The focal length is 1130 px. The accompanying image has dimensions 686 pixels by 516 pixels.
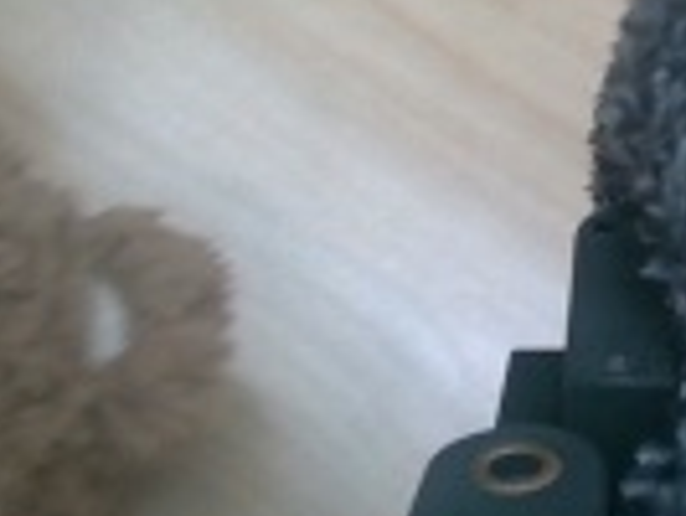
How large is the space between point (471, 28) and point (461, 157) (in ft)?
0.157

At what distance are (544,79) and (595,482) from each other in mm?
293

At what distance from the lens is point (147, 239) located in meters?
0.266

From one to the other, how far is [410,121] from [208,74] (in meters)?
0.063

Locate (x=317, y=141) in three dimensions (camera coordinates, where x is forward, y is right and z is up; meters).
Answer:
(0.350, -0.006, 0.035)

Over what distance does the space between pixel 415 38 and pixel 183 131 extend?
0.076m

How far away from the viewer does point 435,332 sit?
321 mm

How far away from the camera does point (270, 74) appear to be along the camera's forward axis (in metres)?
0.362

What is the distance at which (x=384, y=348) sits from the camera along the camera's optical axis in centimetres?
32.1

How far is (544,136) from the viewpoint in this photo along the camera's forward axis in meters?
0.342

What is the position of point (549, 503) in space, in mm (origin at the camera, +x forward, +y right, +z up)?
(69, 13, -15)

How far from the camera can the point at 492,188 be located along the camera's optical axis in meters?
0.337

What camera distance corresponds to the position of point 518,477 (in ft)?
0.244

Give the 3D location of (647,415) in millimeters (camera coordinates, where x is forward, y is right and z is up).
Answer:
(78, 22, -11)

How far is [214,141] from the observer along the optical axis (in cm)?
35.4

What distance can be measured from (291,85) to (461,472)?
29.5 centimetres

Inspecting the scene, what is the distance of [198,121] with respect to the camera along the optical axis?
35.8 cm
